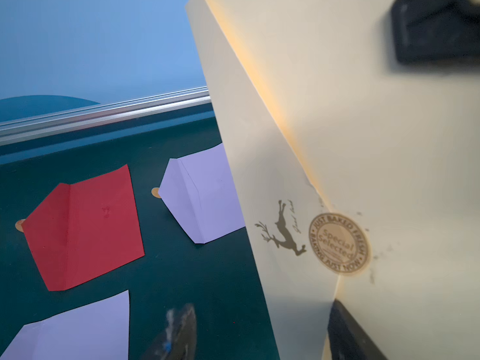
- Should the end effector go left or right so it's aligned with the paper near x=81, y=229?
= left
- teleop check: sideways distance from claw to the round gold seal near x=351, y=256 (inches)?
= right: 1.3
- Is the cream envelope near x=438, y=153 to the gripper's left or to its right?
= right
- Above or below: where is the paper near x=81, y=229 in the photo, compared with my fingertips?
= above
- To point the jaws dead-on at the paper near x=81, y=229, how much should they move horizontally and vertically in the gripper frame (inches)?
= left: 11.9, down: 5.5
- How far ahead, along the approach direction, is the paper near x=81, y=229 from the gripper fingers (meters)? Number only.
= 0.231
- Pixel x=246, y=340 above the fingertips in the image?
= no
